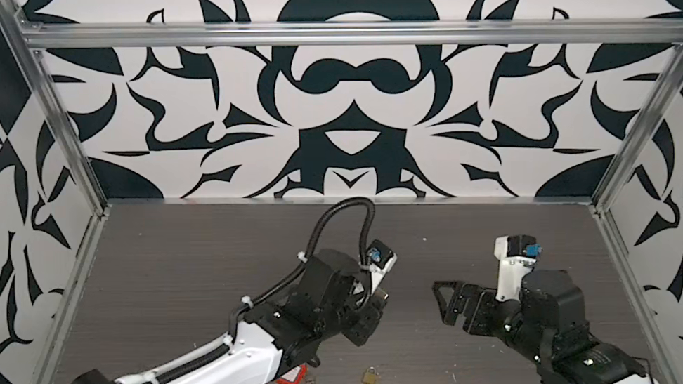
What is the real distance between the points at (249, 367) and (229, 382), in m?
0.026
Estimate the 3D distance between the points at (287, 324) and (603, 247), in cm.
88.3
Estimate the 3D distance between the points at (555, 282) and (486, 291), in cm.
11.1
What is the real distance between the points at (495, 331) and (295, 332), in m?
0.282
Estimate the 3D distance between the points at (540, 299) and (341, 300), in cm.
23.4
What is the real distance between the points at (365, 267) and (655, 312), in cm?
74.8
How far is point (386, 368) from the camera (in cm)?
97.2
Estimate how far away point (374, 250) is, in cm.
72.4
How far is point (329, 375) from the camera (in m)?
0.961
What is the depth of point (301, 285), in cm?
65.9
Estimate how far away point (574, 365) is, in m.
0.586
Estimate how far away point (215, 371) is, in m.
0.532
